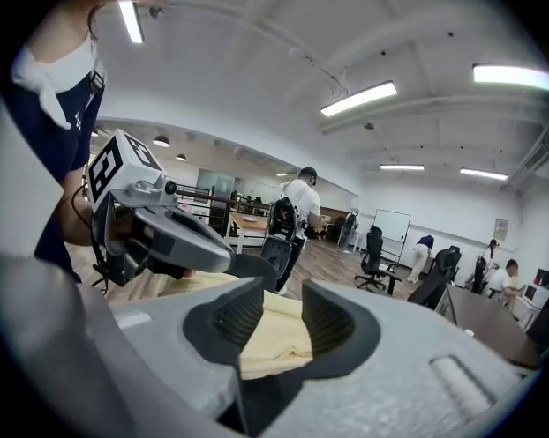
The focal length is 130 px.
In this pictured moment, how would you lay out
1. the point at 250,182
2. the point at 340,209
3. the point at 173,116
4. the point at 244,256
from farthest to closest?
1. the point at 250,182
2. the point at 340,209
3. the point at 173,116
4. the point at 244,256

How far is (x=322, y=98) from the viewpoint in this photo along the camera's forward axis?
2.27 meters

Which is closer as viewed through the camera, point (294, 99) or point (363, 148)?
point (294, 99)

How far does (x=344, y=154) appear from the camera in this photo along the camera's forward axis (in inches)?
163.84

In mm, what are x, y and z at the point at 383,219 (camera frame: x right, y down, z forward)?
(3999, 34, 4073)

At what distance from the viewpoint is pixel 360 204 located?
510.3 cm

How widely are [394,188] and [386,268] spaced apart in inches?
143.78

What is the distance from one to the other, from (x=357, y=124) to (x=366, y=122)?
0.764 feet

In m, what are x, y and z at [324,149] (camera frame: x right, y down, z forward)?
(1.550, -2.173, 3.703)

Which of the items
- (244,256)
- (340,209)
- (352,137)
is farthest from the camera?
(340,209)

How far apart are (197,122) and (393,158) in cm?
573.3

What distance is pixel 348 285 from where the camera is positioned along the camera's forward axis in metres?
2.29

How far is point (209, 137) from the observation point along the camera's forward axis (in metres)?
2.42

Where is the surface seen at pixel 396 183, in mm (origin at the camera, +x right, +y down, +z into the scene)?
(4505, -1267, 3758)

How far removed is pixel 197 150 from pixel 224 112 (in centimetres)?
446.1

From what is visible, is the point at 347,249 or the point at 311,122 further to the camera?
the point at 347,249

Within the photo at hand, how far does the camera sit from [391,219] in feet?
12.46

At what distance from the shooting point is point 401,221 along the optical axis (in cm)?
348.6

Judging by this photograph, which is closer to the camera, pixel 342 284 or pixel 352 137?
pixel 342 284

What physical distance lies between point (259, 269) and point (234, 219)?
210.1 centimetres

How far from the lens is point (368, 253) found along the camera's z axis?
2179 mm

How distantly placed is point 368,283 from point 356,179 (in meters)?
4.07

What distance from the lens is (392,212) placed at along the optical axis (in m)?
3.79
